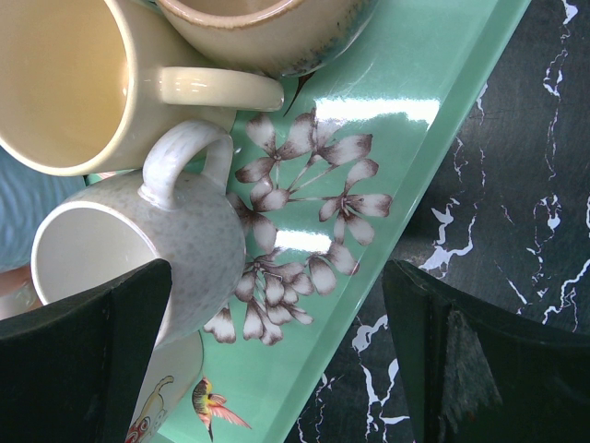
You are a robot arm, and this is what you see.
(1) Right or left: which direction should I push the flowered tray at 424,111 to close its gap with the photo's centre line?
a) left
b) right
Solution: a
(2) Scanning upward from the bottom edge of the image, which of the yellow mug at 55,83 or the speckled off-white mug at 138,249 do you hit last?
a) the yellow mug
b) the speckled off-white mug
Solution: a
